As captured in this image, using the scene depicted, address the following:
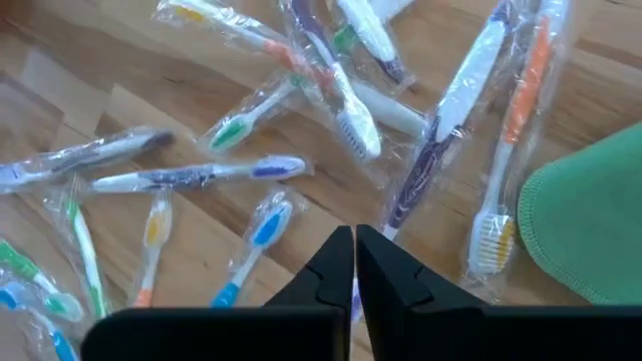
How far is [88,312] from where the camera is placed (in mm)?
241

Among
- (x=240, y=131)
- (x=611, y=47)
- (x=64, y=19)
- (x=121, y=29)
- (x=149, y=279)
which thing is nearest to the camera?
(x=611, y=47)

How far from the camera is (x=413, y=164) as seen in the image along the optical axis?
163mm

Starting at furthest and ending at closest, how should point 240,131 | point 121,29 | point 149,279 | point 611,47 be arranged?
point 121,29 > point 149,279 > point 240,131 > point 611,47

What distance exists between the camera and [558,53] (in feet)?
0.488

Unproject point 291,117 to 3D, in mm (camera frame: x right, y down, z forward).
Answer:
(-22, -37, 194)

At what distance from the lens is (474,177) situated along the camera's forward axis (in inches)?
6.32

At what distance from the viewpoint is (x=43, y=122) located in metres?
0.272

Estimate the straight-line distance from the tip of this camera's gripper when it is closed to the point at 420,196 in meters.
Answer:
0.068

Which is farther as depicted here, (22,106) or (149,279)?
(22,106)

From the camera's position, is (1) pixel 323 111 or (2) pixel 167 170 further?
(2) pixel 167 170

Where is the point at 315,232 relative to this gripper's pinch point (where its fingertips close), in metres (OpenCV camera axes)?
(-0.018, 0.012, 0.078)

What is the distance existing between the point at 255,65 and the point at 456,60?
0.119 meters

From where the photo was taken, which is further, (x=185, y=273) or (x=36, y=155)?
(x=36, y=155)

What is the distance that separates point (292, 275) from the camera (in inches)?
7.54

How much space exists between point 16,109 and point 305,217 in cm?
29.2

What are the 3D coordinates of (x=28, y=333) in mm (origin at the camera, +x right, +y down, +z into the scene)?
(-249, 128, 268)

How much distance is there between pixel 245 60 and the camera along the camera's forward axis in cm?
20.8

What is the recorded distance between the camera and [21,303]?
0.261 m

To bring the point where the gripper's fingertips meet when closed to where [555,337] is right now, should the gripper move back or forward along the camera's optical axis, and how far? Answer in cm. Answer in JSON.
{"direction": "back", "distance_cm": 7.4}

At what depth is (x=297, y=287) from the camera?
0.209ft

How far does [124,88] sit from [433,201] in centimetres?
23.5

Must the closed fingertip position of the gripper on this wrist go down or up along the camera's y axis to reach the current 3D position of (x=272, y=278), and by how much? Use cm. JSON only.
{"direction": "down", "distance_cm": 4.1}

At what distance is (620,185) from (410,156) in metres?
0.086

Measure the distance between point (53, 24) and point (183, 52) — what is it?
5.77 inches

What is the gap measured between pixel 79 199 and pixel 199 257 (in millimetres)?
122

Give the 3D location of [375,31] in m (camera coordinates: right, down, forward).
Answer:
(0.025, -0.076, 0.166)
